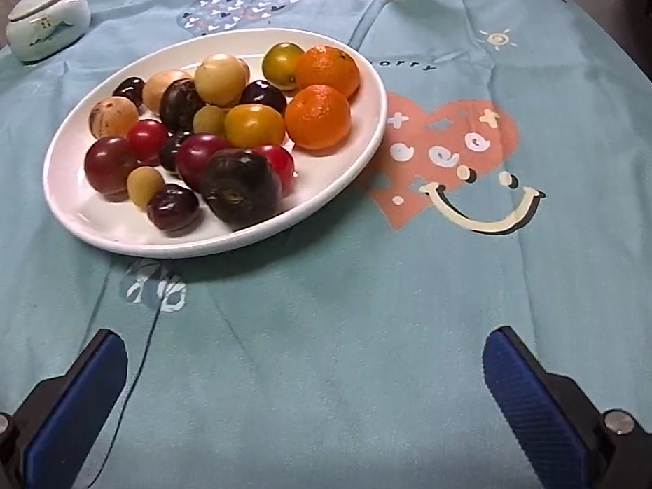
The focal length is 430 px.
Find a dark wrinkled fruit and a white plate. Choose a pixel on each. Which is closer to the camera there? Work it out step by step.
Dark wrinkled fruit: at (241, 187), depth ≈ 22.2 cm
White plate: at (128, 222), depth ≈ 26.3 cm
Depths: 22.2 < 26.3
Answer: dark wrinkled fruit
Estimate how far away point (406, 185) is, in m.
0.271
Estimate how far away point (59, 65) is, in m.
0.475
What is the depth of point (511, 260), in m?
0.221
